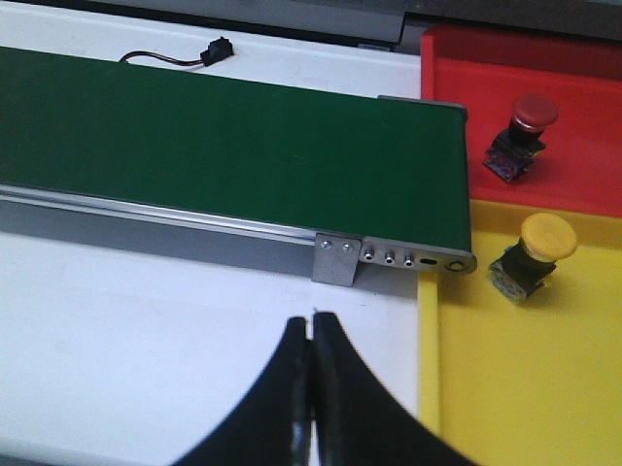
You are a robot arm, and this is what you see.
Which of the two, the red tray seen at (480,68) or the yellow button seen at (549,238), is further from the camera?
red tray
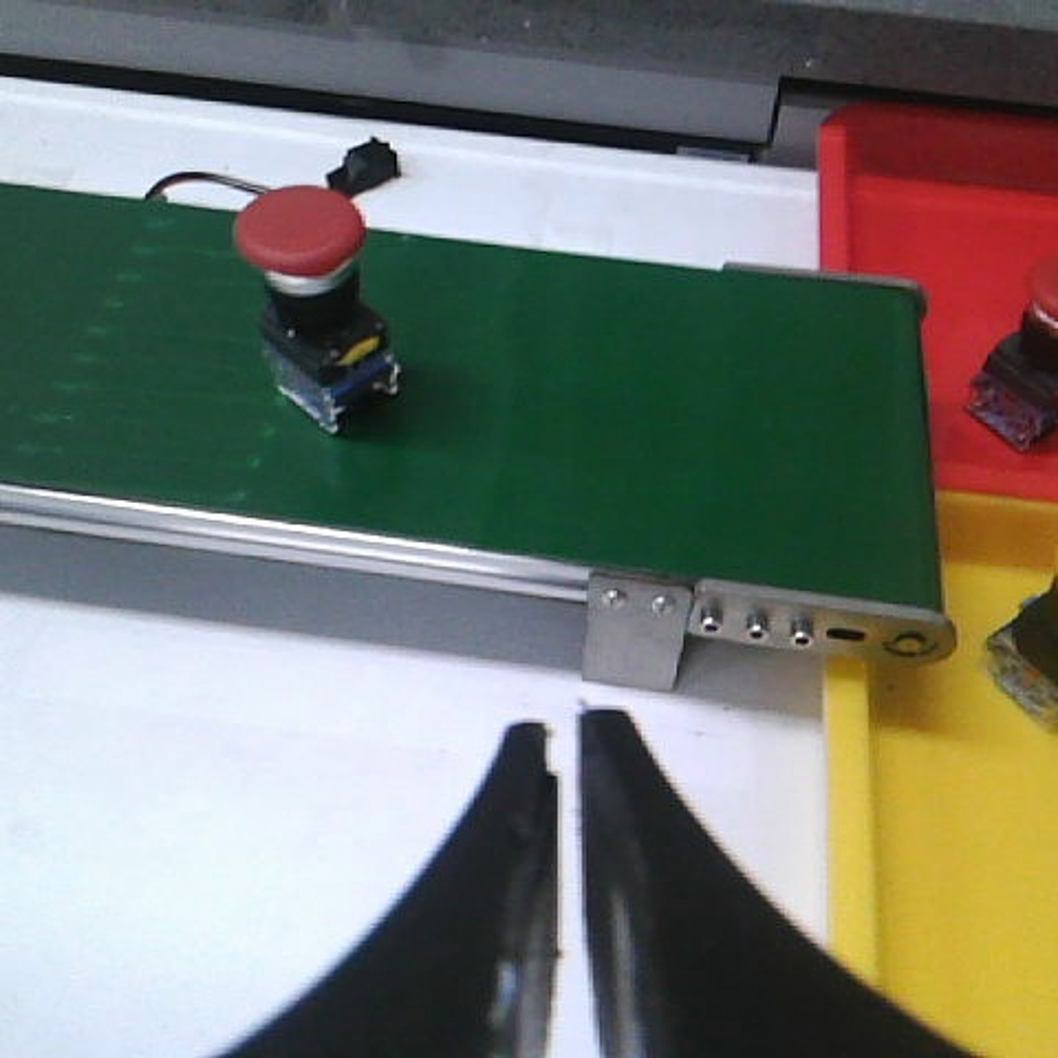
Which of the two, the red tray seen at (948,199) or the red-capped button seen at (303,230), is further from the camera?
red tray
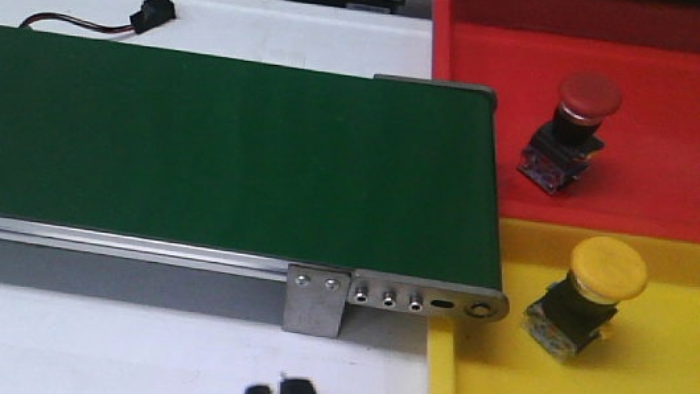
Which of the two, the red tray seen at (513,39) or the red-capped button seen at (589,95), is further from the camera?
red tray
